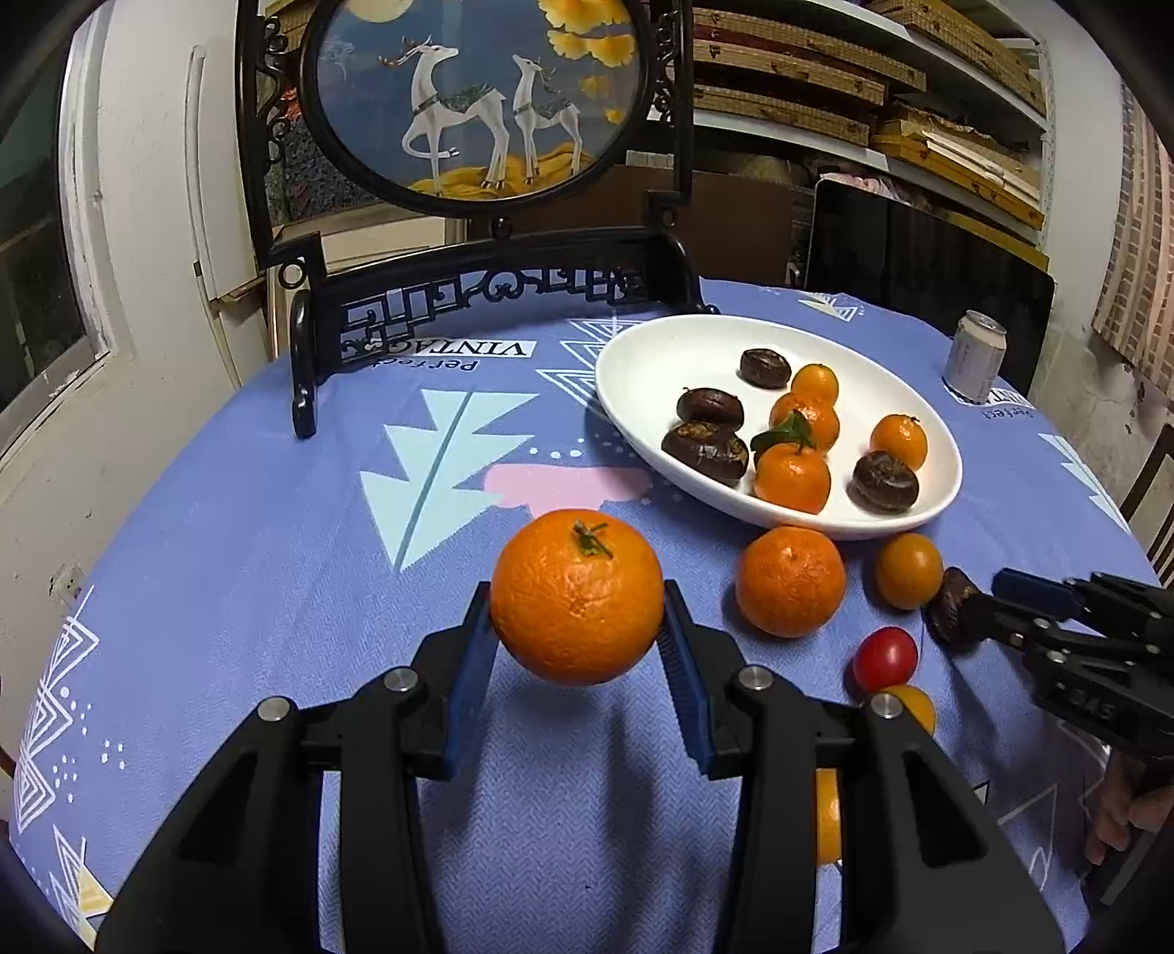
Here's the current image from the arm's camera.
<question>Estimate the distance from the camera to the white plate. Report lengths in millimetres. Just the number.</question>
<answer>321</answer>
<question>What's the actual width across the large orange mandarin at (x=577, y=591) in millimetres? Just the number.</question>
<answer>41</answer>
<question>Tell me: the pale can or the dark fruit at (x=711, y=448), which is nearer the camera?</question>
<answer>dark fruit</answer>
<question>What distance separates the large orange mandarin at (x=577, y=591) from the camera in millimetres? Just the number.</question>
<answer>95</answer>
